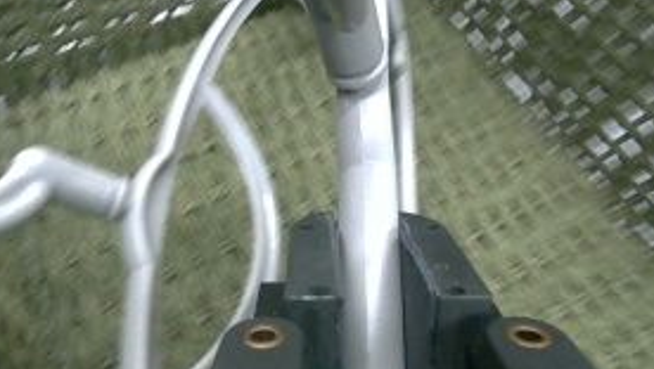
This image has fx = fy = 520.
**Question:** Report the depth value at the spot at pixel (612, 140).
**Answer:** 23.0 centimetres

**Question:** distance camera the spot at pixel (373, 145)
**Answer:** 12.0 centimetres

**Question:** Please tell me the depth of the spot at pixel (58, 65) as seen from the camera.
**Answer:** 25.9 centimetres

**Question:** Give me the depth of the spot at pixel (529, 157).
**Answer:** 25.4 centimetres

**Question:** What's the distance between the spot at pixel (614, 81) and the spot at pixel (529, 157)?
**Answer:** 5.1 centimetres

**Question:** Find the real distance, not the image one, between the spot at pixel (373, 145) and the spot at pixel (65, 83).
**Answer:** 20.0 centimetres

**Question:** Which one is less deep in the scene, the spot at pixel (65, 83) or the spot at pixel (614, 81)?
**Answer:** The spot at pixel (614, 81)

